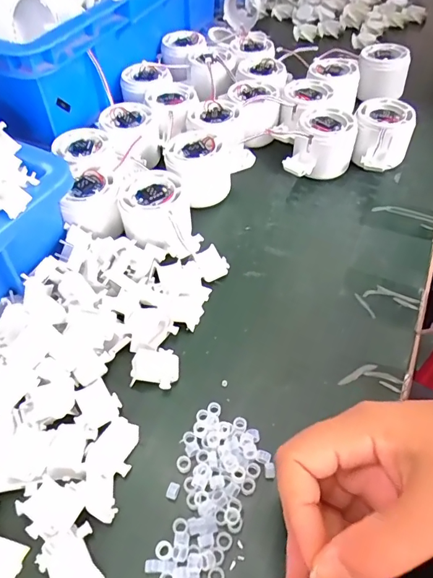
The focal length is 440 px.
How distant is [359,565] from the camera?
175 mm

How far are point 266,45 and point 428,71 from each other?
1.224 ft

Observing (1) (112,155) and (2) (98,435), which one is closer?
(2) (98,435)

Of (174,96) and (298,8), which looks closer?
(174,96)

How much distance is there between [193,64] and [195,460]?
1.433 feet

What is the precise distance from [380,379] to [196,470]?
0.139 meters

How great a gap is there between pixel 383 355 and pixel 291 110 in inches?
10.86

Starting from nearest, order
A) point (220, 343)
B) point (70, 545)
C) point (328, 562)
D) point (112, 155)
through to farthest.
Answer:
point (328, 562), point (70, 545), point (220, 343), point (112, 155)

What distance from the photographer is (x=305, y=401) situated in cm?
29.1

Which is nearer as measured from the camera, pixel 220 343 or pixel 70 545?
pixel 70 545

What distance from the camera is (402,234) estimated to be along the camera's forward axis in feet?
1.277

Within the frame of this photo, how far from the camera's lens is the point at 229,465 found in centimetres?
25.9

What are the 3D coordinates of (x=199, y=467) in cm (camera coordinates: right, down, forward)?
(-1.0, 10.7, 26.1)

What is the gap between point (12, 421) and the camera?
0.902 feet

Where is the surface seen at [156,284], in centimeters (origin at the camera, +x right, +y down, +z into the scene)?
(-4.8, -0.4, 34.9)

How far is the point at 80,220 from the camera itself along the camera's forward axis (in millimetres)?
361

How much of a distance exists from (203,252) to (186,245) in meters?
0.016

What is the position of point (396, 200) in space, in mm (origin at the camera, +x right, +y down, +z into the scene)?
(174, -85, 422)

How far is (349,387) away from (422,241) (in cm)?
16.4

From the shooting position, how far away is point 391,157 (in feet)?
1.399

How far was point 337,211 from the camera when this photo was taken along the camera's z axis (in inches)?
16.20

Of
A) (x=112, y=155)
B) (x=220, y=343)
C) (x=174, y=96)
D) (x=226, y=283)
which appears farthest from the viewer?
(x=174, y=96)

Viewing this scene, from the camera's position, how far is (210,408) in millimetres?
288
